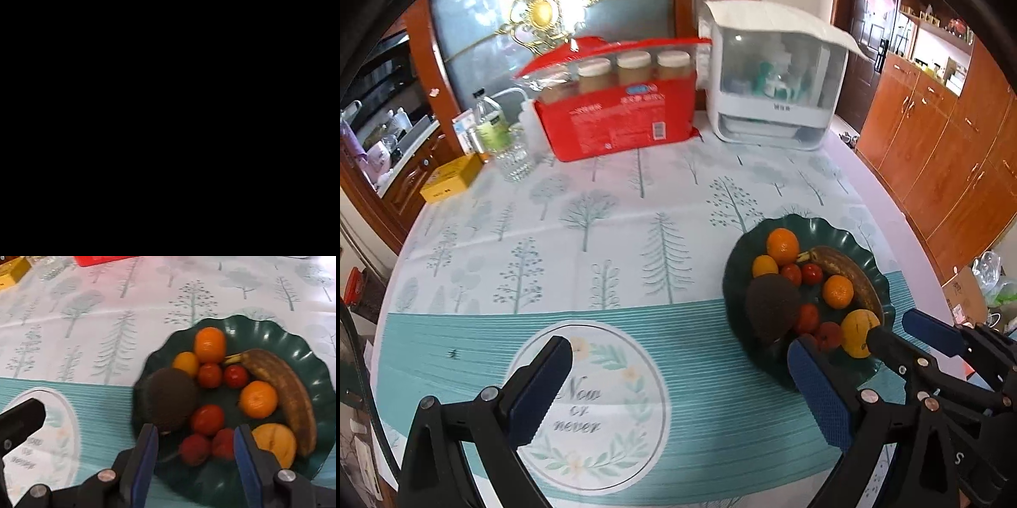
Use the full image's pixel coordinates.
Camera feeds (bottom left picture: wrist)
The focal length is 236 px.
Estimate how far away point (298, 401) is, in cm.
23.2
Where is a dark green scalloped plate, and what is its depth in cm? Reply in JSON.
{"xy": [300, 359], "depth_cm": 27.8}
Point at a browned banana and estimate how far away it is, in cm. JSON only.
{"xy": [287, 386], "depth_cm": 24.2}
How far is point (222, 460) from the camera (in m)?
0.235
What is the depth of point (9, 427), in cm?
8.8
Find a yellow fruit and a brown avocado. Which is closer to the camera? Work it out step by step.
Yellow fruit: at (276, 445), depth ~ 19.2 cm
Brown avocado: at (169, 399), depth ~ 23.2 cm
Compare the depths: 19.2 < 23.2
Closer to the camera: yellow fruit
